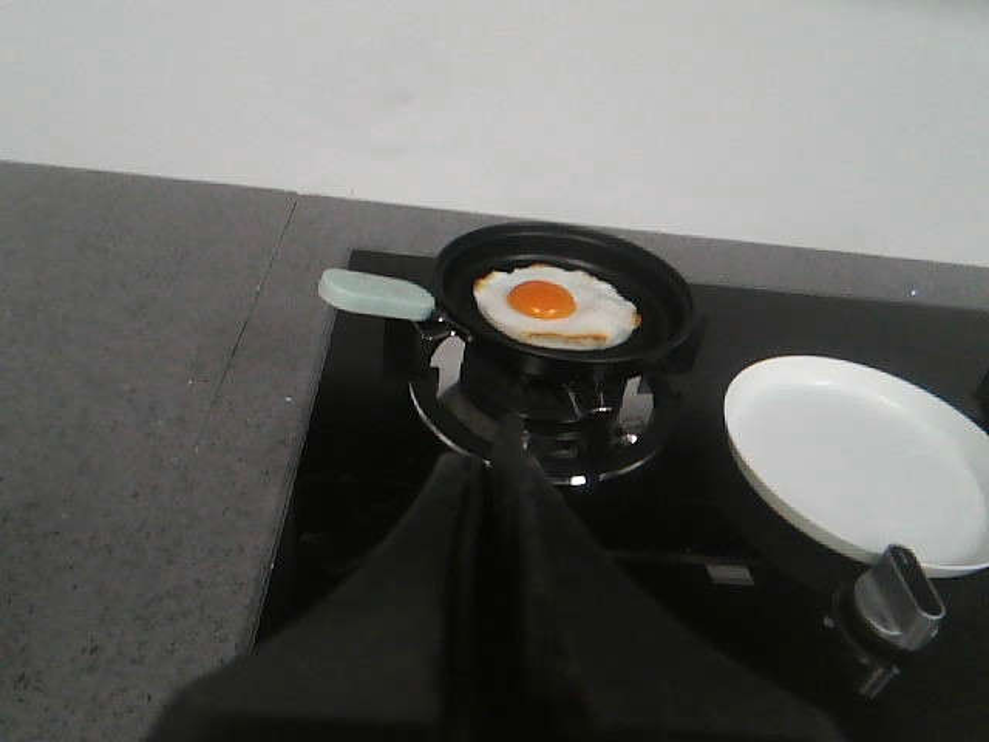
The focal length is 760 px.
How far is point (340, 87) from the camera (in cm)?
65.0
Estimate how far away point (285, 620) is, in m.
0.358
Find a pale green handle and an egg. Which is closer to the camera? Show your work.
Pale green handle: at (356, 292), depth ≈ 38.0 cm
Egg: at (544, 305), depth ≈ 46.4 cm
Compare the depths: 38.0 < 46.4
Answer: pale green handle
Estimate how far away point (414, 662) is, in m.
0.063
